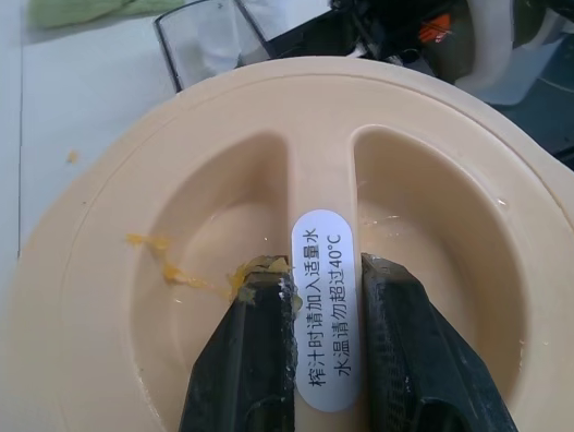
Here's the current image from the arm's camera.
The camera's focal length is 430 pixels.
The camera sees the cream lid at <477, 244> at a depth of 110 mm.
The distance between the lens and the central ridge at <320, 180> is 103 mm.
Comparing the spot at pixel <58, 132> and the white label at <322, 310>, the more distant object is the spot at pixel <58, 132>.
